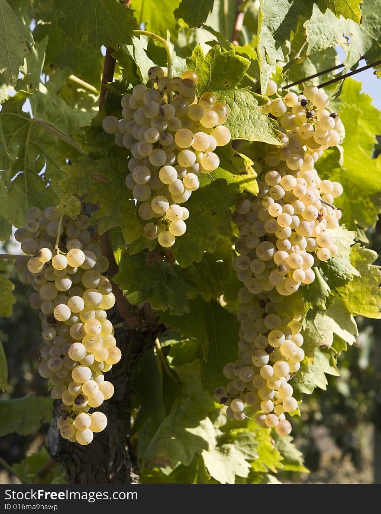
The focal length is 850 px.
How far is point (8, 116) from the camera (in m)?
0.799
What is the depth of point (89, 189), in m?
0.661
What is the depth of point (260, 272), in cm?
69.5
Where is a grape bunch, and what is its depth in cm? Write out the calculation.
Location: (282, 257)
Edge pixels: (256, 419), (307, 87)
Size in pixels = √((307 - 256)² + (419 - 87)²) = 336 px
True size ≈ 28.0 cm
Depth = focal length · true size / size in pixels = 850 · 28.0 / 336 = 70.8 cm
